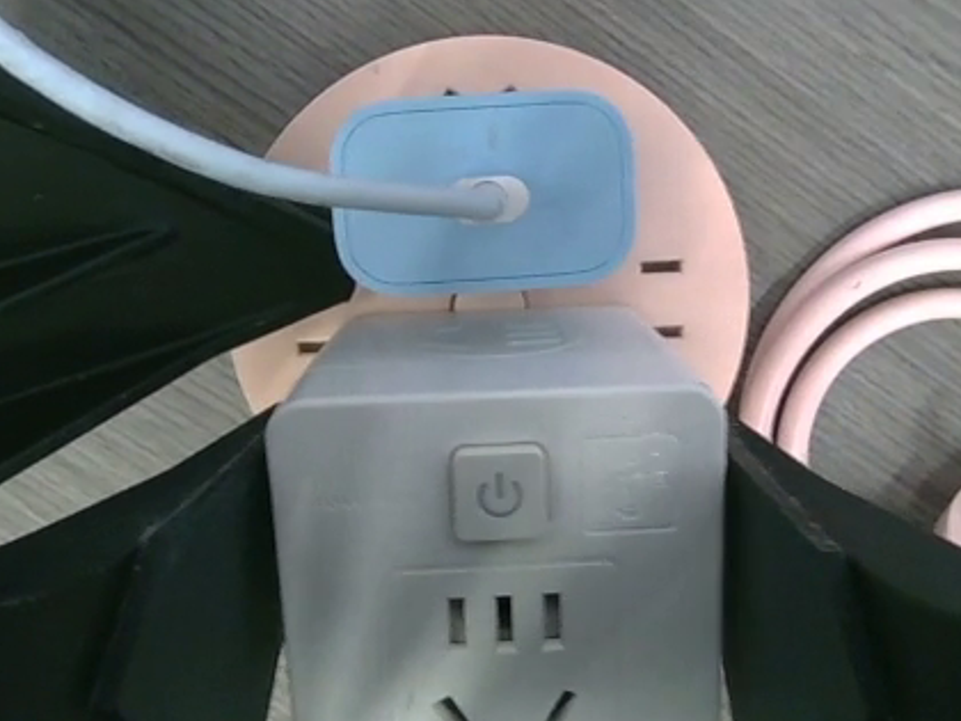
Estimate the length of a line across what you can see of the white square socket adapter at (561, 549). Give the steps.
True size ≈ 5.6 cm
Edges: (279, 565), (722, 540)
Size in the image = √((722 − 279)² + (565 − 540)²) = 444 px
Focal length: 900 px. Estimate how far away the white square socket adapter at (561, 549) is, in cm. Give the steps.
Depth = focal length × true size ÷ size in the image = 900 × 5.6 ÷ 444 = 11.4 cm
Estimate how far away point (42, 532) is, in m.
0.09
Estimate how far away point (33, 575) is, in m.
0.08
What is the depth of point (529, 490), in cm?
11.0
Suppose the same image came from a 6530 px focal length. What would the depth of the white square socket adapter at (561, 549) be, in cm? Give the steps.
Depth = focal length × true size ÷ size in the image = 6530 × 5.6 ÷ 444 = 82.4 cm
